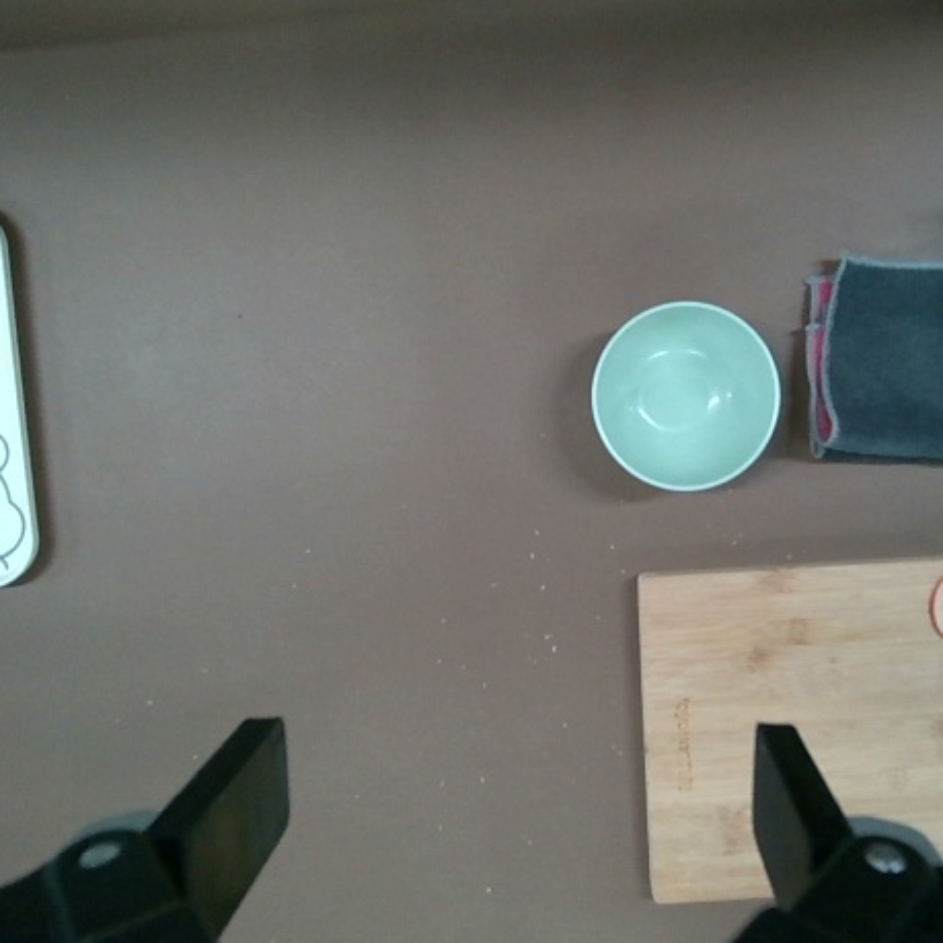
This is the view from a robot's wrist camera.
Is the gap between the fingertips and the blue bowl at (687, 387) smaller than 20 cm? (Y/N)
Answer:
N
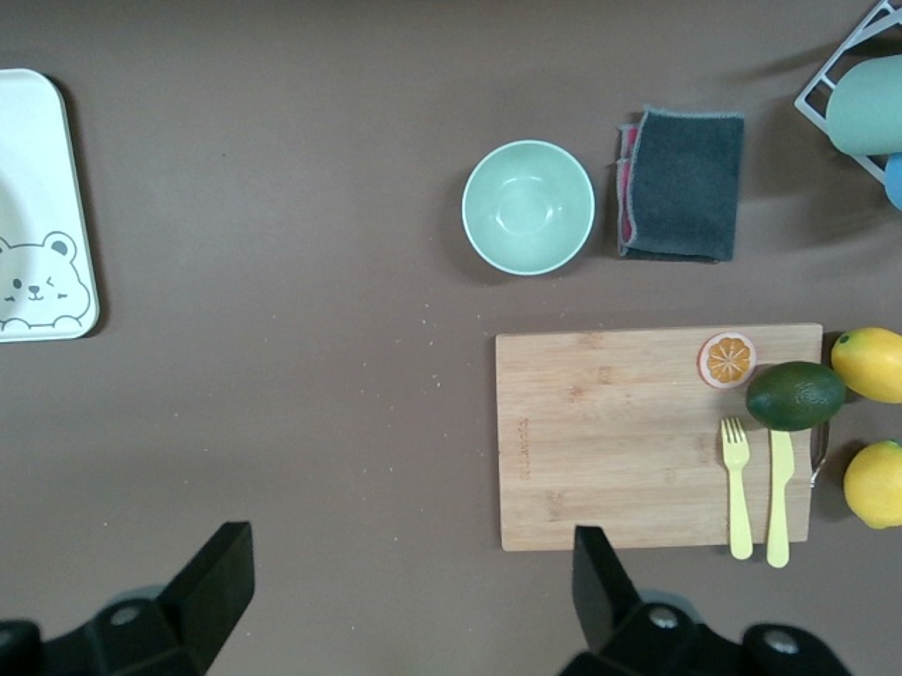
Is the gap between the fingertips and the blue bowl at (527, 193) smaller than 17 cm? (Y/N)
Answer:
N
